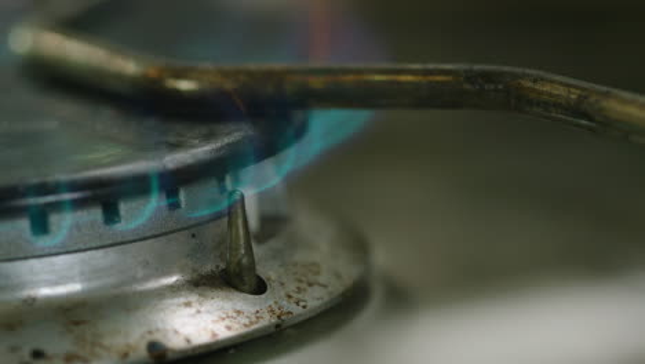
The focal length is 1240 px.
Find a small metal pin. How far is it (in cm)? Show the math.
Position in the image: (240, 247)
Edges: (234, 190), (246, 292)
Apparent size = √((246 - 234)² + (292 - 190)²) = 103 px
Actual size ≈ 1.8 cm
Depth = focal length · actual size / apparent size = 1240 · 1.8 / 103 = 21.7 cm
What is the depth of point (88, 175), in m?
0.207
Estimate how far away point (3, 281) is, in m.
0.211
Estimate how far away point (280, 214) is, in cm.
25.3
